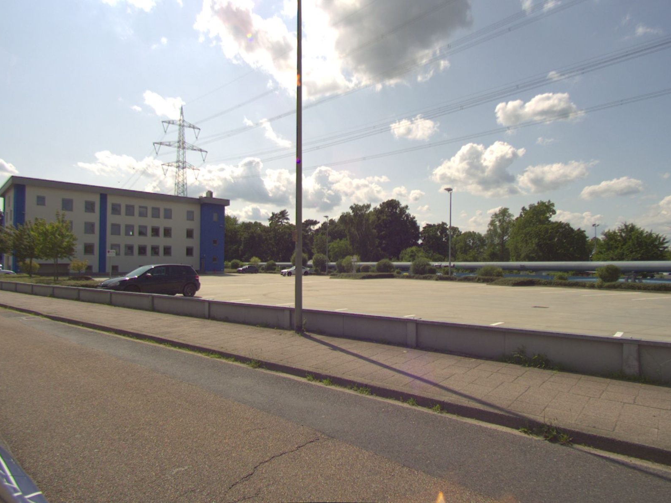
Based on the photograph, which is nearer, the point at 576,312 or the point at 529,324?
the point at 529,324

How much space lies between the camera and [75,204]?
59.6m

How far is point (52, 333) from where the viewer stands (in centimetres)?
945

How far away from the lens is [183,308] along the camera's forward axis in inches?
455

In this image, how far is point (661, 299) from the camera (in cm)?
1912

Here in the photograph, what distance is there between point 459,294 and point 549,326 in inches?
489

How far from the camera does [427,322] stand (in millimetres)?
10982

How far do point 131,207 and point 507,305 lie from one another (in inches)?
2464

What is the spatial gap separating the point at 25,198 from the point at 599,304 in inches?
2570

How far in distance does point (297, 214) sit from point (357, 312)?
19.7 ft

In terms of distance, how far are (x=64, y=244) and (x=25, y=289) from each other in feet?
14.2

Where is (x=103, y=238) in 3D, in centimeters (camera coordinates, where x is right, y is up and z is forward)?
(-3468, 191, 6215)

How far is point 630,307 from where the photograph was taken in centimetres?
1592

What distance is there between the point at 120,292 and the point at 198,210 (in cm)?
6205

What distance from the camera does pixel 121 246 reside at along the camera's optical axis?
210 ft

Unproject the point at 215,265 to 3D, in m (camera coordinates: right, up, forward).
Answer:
(-20.97, -2.36, 72.78)

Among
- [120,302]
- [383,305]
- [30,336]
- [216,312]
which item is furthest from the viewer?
[383,305]

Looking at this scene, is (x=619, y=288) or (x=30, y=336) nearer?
(x=30, y=336)

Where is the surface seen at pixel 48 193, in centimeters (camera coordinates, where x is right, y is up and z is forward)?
(-3967, 785, 5725)

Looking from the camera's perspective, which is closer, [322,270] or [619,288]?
[619,288]

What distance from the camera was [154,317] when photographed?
37.0 ft

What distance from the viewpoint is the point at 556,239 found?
7892 cm

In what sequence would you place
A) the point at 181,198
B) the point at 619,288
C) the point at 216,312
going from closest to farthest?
the point at 216,312 < the point at 619,288 < the point at 181,198
